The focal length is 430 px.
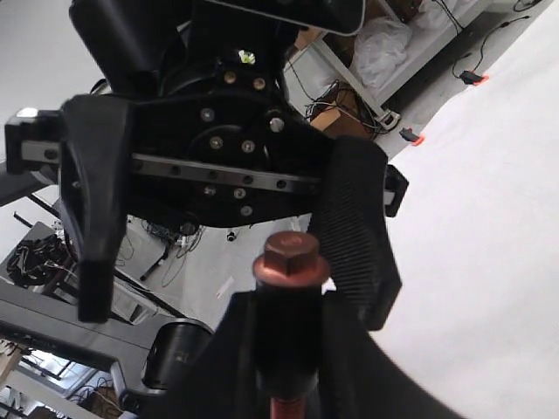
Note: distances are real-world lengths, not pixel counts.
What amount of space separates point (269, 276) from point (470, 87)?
65.8 centimetres

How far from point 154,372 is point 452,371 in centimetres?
28.6

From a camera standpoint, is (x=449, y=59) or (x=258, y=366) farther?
(x=449, y=59)

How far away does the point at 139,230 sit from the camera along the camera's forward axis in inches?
152.35

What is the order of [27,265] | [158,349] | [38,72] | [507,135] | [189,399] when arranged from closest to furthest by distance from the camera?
[189,399]
[158,349]
[507,135]
[27,265]
[38,72]

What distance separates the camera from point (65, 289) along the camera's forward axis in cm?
232.2

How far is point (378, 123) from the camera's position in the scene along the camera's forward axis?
2452 millimetres

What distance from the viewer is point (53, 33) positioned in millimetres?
3199

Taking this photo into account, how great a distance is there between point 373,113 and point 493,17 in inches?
32.16

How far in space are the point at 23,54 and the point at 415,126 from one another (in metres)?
2.874

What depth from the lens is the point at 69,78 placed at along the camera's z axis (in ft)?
10.848

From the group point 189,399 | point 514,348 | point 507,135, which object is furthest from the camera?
point 507,135

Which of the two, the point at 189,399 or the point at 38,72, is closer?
the point at 189,399

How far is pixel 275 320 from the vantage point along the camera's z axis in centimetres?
9.9

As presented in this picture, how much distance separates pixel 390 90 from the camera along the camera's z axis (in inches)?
93.94

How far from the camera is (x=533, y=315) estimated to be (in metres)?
0.361

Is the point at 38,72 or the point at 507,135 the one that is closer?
the point at 507,135

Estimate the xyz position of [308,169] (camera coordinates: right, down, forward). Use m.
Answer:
(0.010, -0.009, 0.183)

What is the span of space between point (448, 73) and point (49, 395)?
2707 mm

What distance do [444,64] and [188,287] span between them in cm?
226.9

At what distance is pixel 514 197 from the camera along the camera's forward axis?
1.508ft

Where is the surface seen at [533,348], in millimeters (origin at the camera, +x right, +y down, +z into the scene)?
(196, 125, 343)

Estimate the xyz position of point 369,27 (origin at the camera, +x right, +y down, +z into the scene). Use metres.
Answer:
(0.475, -0.927, 2.455)
